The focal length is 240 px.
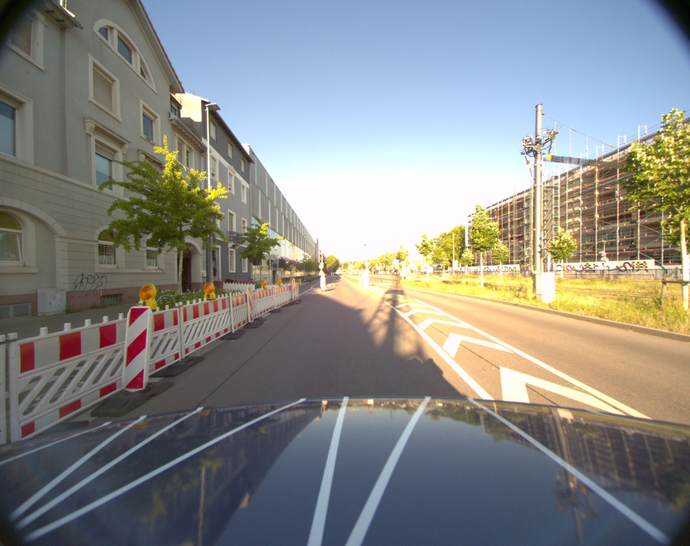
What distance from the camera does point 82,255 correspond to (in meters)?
9.84

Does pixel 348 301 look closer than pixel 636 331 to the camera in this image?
No

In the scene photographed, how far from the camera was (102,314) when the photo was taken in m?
9.69

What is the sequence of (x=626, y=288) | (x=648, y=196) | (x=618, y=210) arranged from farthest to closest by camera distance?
(x=618, y=210)
(x=626, y=288)
(x=648, y=196)

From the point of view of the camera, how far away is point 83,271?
9.87 meters

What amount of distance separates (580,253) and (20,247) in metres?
66.5

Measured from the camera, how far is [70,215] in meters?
9.40

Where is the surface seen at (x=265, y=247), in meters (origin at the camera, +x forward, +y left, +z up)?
(20.70, 6.94, 2.44)

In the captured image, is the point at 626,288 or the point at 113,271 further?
the point at 626,288

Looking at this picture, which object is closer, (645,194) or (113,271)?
(645,194)

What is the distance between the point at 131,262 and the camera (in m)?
12.1

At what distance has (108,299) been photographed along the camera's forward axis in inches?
438

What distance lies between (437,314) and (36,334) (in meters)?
12.3

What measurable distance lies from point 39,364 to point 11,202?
32.7 feet

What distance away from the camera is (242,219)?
87.4 feet

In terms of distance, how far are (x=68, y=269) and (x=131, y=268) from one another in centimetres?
281

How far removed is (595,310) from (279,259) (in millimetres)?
40835

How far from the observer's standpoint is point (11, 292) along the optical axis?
7809mm

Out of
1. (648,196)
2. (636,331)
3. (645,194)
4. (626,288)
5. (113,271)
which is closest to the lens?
(636,331)

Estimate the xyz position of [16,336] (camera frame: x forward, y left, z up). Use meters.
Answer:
(6.60, 8.97, -1.64)

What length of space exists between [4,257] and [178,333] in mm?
9488

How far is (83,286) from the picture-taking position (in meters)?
9.89

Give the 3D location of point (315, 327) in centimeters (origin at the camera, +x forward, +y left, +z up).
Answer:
(762, 98, -163)
